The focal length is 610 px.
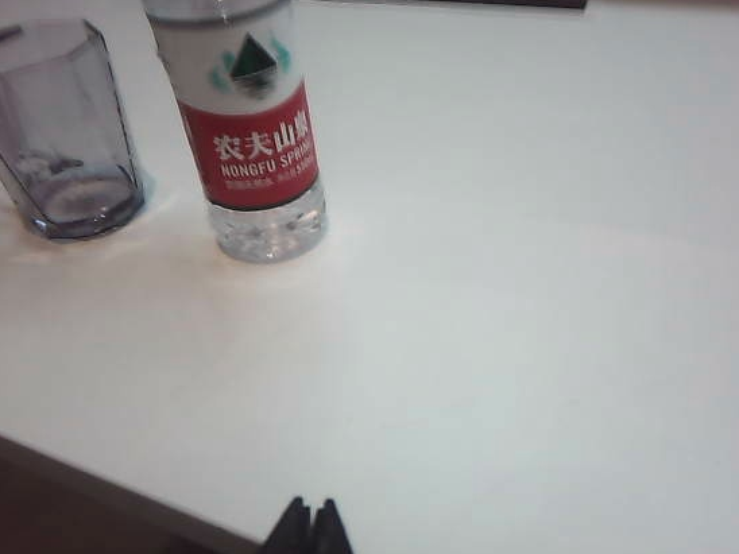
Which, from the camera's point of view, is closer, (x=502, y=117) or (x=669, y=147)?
(x=669, y=147)

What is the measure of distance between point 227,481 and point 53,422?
0.278 ft

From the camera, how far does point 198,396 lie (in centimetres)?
25.9

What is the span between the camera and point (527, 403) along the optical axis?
243mm

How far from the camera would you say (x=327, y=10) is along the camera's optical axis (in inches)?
25.56

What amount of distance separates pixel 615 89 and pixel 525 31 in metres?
0.14

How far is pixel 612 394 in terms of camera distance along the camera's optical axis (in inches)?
9.59

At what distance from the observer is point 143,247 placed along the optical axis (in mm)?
347

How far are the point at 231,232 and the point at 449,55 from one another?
302 mm

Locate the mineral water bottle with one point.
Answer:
(254, 113)

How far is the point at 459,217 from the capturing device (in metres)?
0.34

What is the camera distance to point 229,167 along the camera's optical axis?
287 millimetres

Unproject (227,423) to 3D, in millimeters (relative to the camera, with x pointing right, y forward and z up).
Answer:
(-58, 248, -59)

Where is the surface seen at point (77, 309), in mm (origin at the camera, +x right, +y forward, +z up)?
(-146, 309, -16)

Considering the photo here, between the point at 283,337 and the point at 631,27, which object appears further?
the point at 631,27

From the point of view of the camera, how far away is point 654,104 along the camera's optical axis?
1.410 feet

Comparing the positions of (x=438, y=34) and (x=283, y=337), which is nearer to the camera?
(x=283, y=337)

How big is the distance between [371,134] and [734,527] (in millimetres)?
316
